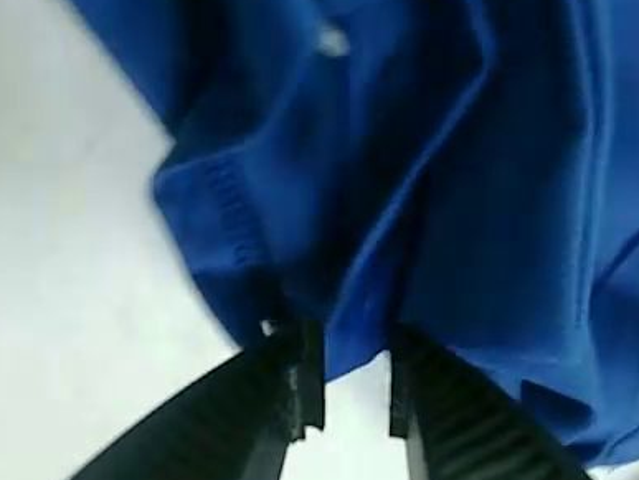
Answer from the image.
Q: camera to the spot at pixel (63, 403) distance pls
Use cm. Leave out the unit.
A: 18.3
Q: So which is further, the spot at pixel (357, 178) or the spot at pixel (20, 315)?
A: spot at pixel (20, 315)
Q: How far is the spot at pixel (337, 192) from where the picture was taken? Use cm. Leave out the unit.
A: 14.3
